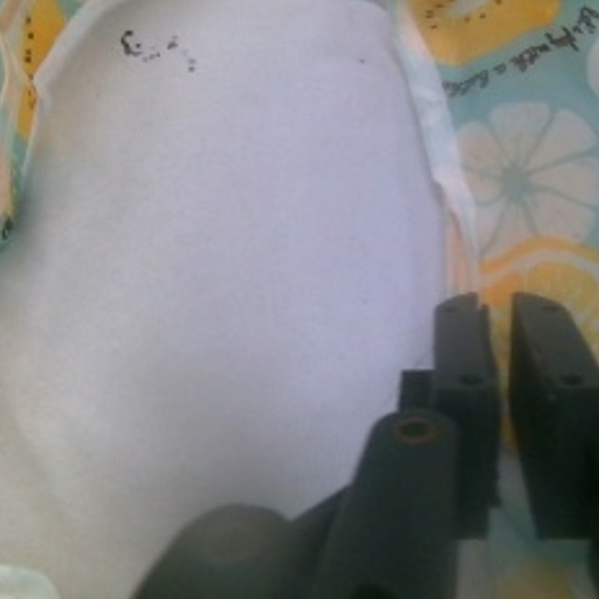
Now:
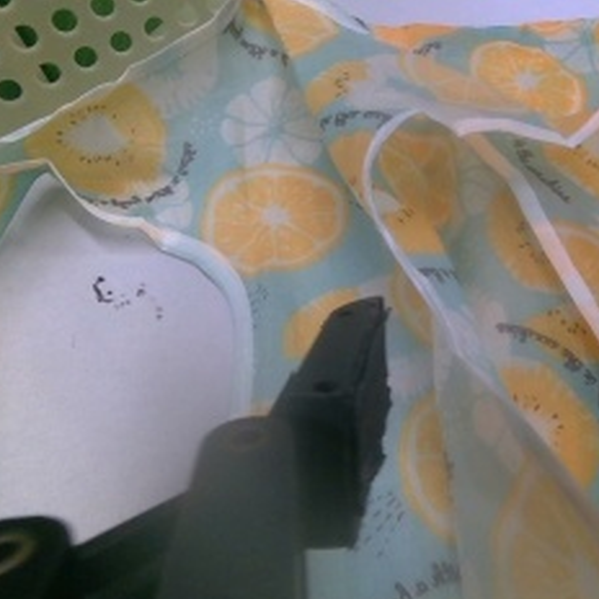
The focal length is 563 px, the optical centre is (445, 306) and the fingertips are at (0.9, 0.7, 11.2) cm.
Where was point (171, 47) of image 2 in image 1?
out of view
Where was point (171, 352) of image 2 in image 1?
[205, 103]
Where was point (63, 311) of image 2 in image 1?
[87, 63]
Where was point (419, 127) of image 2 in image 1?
out of view
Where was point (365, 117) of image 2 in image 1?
out of view
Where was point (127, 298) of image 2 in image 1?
[157, 50]
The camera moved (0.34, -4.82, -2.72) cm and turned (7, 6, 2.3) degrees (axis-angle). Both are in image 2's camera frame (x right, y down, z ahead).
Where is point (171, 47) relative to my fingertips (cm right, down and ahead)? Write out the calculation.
Match in image 1: out of view, so can't triangulate
Depth by eye ~ 24.3 cm
Right of the camera = (x - centre x) * depth / focal length = (171 - 445) * 24.3 / 563 = -11.8 cm
Down from the camera = (y - centre y) * depth / focal length = (47 - 306) * 24.3 / 563 = -11.2 cm
Offset = (right, down, depth) - fingertips = (-11.8, -11.2, 24.3) - (0.9, 0.7, 11.2) = (-12.7, -11.9, 13.1) cm
Is that point where the fingertips would close? no
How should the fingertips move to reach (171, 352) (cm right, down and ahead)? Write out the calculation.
Match in image 1: (205, 103)
Lens distortion: small
With the camera's turn undone = (205, 103) rotated by (-7, -6, -2.3) degrees = (135, 180)
Disparity in y = 180 - 352 = -172 px
Pixels from centre = 180 - 306 = -126 px
Depth = (focal length * move down - pixels from centre * move ahead) / disparity = (563 * (-4.82) - (-126) * (-2.72)) / (-172) = (-2713.66 - 342.72) / (-172) = -3056.38 / (-172) = 17.8 cm
Right of the camera = (x - centre x) * depth / focal length = (171 - 445) * 17.8 / 563 = -8.7 cm
Down from the camera = (y - centre y) * depth / focal length = (352 - 306) * 17.8 / 563 = 1.5 cm
Offset = (right, down, depth) - fingertips = (-8.7, 1.5, 17.8) - (0.9, 0.7, 11.2) = (-9.6, 0.8, 6.6) cm
Is that point where the fingertips would close? no
